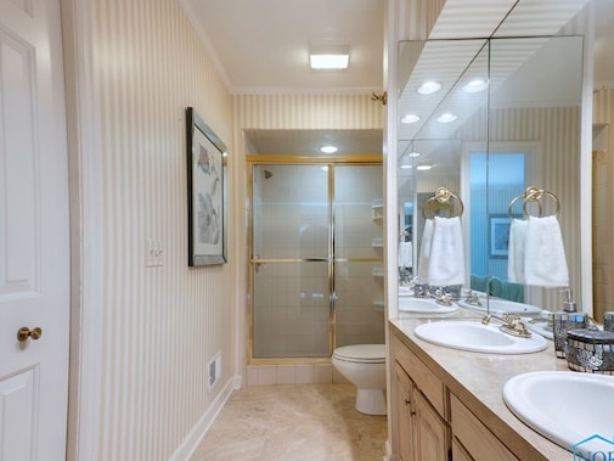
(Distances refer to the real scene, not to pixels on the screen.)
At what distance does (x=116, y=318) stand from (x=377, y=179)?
106 inches

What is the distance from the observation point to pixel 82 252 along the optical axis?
1125 mm

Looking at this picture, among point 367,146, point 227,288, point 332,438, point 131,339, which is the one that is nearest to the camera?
point 131,339

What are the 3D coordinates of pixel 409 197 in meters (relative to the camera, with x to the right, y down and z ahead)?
(0.57, -0.18, 1.96)

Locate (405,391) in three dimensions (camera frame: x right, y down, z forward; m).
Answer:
(0.43, 0.70, 1.52)

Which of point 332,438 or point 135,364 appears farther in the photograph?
point 332,438

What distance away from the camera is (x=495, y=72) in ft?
5.64

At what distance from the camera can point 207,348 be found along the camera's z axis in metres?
2.31

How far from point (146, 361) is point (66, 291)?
1.81ft

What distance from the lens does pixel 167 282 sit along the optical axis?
171 cm

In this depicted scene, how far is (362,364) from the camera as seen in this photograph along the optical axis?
7.87 feet

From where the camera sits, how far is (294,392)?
9.52ft

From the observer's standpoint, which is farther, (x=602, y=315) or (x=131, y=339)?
(x=131, y=339)

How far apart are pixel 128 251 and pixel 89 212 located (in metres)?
0.26

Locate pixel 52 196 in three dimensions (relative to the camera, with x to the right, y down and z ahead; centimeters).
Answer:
(-75, -10, 106)

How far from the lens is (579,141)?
1167mm

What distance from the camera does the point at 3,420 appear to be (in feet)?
2.91

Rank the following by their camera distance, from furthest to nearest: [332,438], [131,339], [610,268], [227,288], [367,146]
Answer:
[367,146], [227,288], [332,438], [131,339], [610,268]

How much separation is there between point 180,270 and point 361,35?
180cm

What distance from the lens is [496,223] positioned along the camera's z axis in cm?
167

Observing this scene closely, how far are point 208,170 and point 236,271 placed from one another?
1069mm

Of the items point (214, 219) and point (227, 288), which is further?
point (227, 288)

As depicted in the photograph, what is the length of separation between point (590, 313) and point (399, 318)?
0.85 m
